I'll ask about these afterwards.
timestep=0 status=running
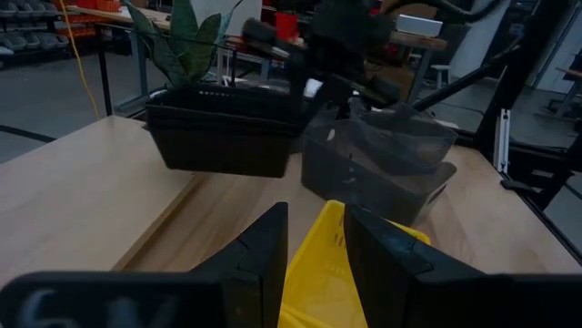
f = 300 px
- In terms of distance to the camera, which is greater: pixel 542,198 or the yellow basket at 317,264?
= pixel 542,198
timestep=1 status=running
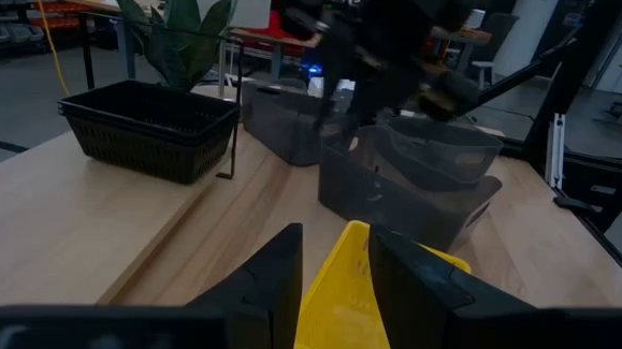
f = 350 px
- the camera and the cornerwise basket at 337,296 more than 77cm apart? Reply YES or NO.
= NO
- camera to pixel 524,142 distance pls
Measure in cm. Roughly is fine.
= 76
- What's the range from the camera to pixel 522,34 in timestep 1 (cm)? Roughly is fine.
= 409
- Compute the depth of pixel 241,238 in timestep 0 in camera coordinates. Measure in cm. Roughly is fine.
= 8
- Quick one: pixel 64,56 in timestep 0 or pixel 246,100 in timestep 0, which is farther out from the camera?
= pixel 64,56 in timestep 0
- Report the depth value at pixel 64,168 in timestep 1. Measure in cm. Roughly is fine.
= 39
